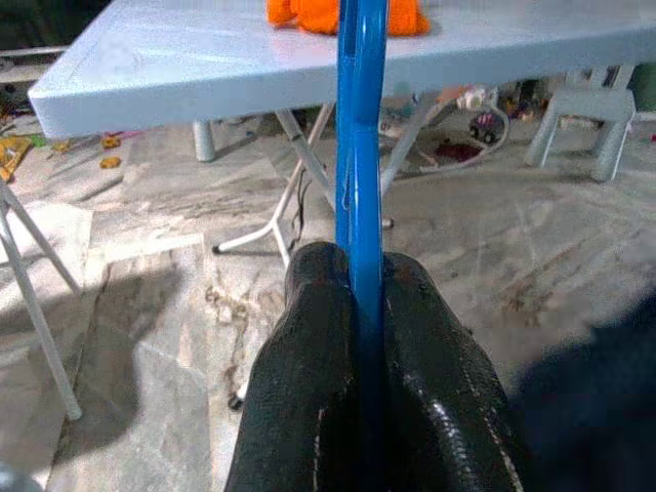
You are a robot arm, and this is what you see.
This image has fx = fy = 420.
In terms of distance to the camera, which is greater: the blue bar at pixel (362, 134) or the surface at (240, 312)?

The surface at (240, 312).

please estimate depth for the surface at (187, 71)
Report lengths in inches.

16 in.

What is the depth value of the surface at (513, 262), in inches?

50 in.

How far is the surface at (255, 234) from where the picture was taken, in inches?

49 in.

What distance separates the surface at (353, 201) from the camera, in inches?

3 in.

